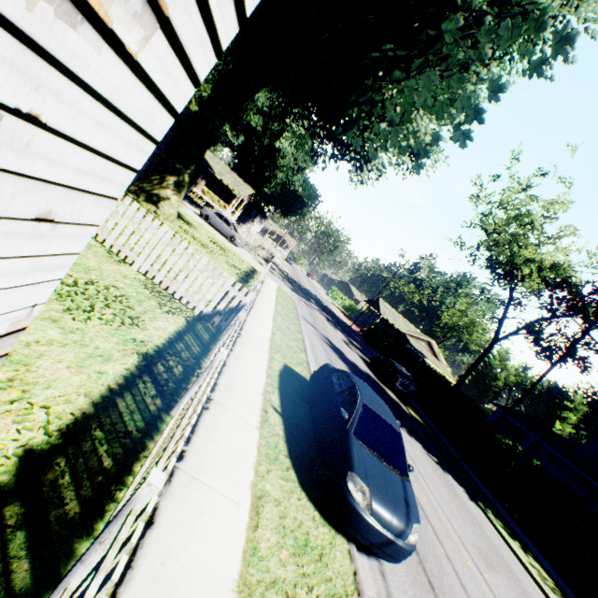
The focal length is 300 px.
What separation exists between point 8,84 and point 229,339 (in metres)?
4.85

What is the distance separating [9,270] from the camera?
162cm

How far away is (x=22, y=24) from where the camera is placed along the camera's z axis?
3.06 ft

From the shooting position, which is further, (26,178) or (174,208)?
(174,208)

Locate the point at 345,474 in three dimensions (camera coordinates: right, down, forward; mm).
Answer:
(781, 2959, 5051)

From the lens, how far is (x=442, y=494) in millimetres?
10227

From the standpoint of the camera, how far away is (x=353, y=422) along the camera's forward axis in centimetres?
602

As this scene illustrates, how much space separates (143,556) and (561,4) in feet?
60.9

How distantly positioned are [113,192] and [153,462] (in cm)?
268

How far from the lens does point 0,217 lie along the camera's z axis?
1340mm

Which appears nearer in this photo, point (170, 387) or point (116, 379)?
point (116, 379)

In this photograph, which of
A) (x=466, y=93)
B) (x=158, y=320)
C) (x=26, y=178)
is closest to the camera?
(x=26, y=178)

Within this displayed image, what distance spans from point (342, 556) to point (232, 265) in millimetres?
16117

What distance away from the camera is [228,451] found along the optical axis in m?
4.67

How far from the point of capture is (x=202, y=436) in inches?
179

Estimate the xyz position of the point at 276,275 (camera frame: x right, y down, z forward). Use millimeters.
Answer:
(-2402, -2500, 31375)

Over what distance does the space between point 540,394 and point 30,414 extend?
320ft

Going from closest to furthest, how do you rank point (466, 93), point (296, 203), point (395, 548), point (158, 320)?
point (395, 548) → point (158, 320) → point (466, 93) → point (296, 203)

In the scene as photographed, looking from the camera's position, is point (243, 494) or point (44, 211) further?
point (243, 494)

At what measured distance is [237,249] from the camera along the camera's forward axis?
27.8 m

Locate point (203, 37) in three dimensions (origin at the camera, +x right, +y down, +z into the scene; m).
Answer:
(-0.53, -1.46, 1.67)

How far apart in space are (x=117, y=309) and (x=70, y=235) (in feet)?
15.5

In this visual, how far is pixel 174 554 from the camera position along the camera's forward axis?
296 centimetres
